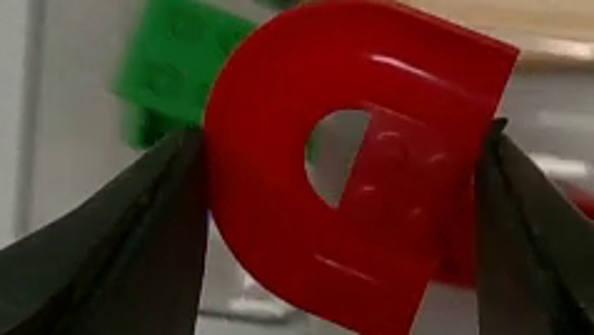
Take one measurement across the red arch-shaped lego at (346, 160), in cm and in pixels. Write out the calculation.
Real size ~ 4.8 cm
Opposite edges: (316, 315), (377, 1)
Size in the image = sqrt((377 - 316)**2 + (315 - 1)**2) = 320 px
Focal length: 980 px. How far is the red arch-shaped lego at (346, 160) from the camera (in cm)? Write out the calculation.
Depth = focal length * real size / size in the image = 980 * 4.8 / 320 = 14.7 cm
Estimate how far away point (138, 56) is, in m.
0.262
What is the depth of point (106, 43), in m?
0.306
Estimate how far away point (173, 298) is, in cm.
12.0
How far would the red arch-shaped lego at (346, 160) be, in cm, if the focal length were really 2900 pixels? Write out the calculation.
Depth = focal length * real size / size in the image = 2900 * 4.8 / 320 = 43.5 cm
